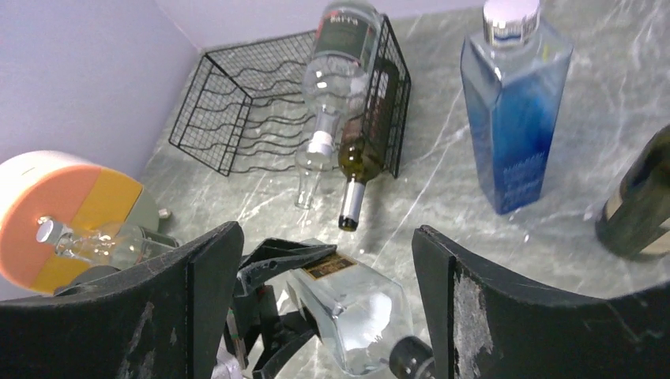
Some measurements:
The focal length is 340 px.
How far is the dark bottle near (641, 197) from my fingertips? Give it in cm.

29

